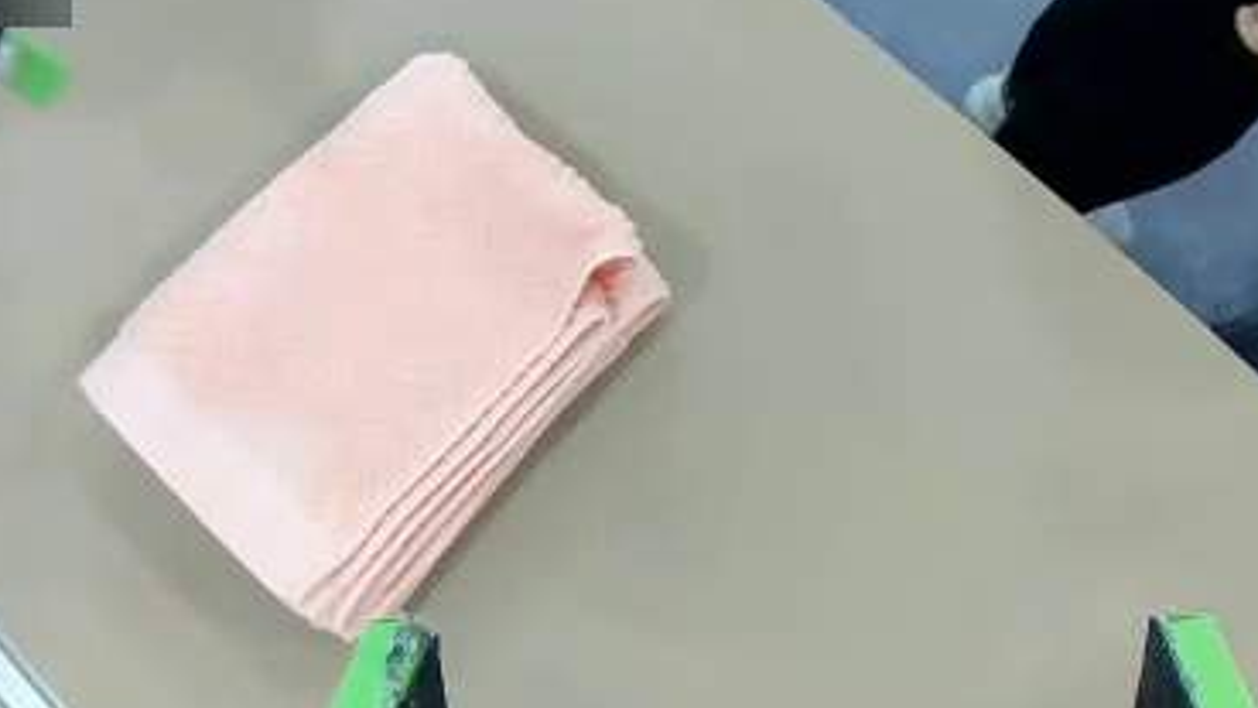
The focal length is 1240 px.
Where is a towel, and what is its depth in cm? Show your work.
Position in the image: (343, 374)
Endpoints: (205, 523), (562, 165)
Apparent size = sqrt((562 - 205)^2 + (523 - 165)^2) = 506 px
Real size: about 25.4 cm
Depth = focal length * real size / apparent size = 1240 * 25.4 / 506 = 62.2 cm
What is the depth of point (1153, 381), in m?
0.69
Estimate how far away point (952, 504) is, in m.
0.67
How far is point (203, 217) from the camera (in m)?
0.66
